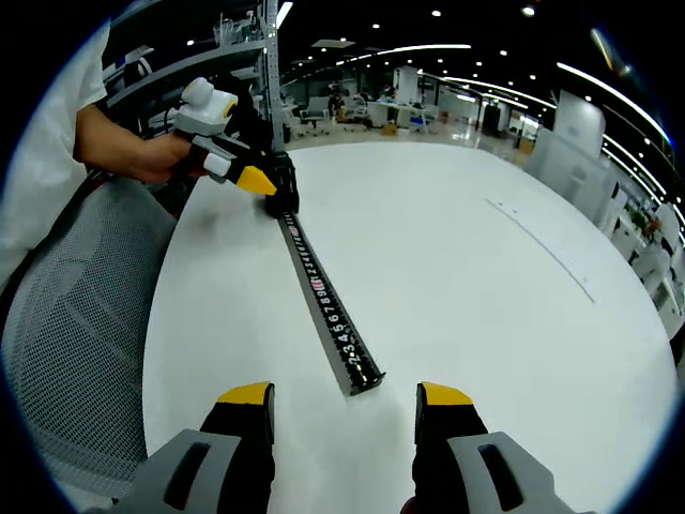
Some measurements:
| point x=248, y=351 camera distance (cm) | 16.4 |
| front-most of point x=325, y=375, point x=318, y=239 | point x=325, y=375 |
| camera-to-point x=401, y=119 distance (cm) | 384.6 |
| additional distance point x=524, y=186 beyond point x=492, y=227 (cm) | 16.8 |
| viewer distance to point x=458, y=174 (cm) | 46.4 |
